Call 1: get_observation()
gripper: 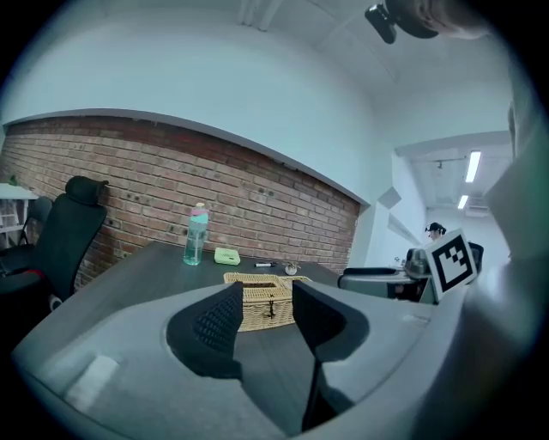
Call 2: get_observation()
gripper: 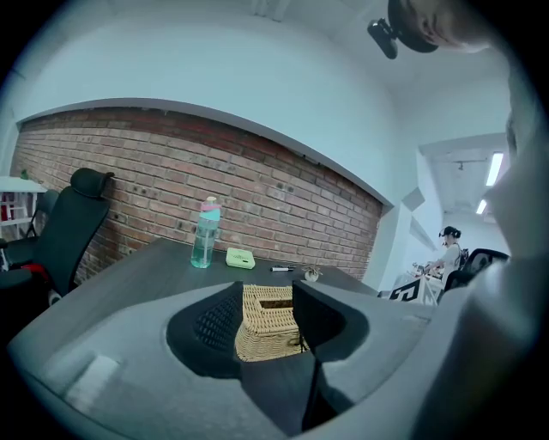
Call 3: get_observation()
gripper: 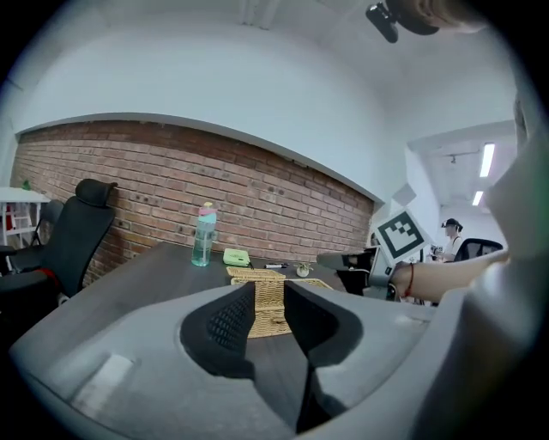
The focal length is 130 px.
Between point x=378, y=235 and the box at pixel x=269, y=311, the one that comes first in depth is point x=378, y=235.
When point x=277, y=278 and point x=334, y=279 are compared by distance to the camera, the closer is point x=277, y=278.
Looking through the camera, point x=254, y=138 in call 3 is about 650 millimeters away.
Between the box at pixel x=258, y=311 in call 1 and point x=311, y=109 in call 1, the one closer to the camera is the box at pixel x=258, y=311 in call 1.
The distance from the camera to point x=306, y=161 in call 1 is 809 millimeters.
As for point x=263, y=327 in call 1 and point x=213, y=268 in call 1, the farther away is point x=213, y=268 in call 1.
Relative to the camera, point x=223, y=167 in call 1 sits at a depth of 734 millimeters.
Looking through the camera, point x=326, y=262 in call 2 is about 927 millimeters away.
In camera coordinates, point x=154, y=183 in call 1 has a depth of 577 millimeters.
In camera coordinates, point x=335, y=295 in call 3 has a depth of 78 millimeters.
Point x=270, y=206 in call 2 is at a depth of 747 millimeters.
